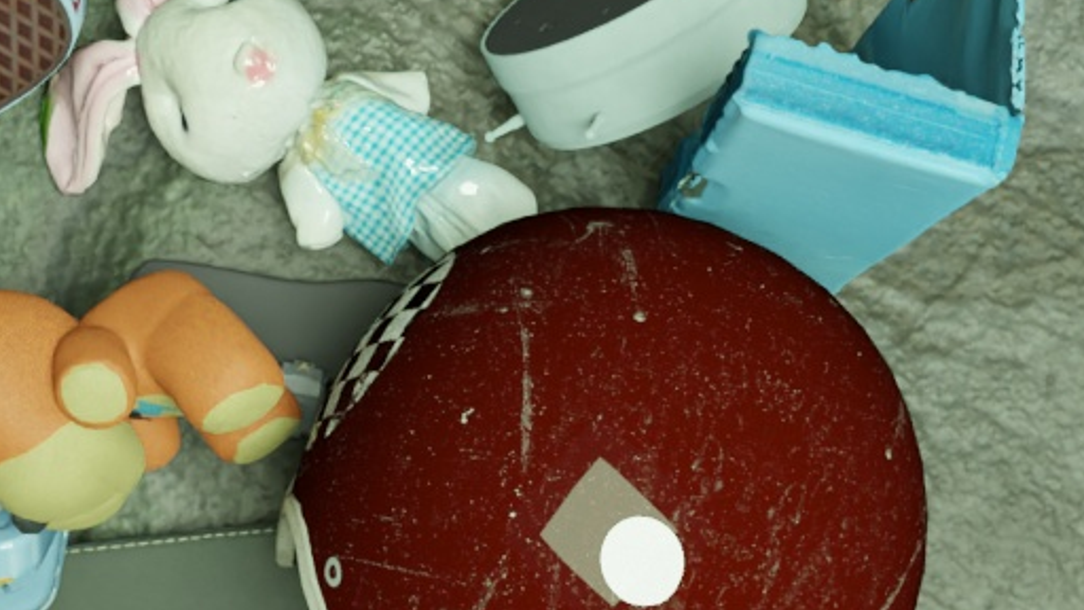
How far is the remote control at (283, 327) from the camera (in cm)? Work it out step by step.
Edge pixels: (135, 274), (395, 297)
Physical span across the line of sight ≈ 10.7 cm
Apparent span = √((395 - 135)² + (297 - 274)²) = 261 px
Focal length ≈ 1940 px
Distance = focal length · physical span / apparent span = 1940 · 10.7 / 261 = 79.5 cm
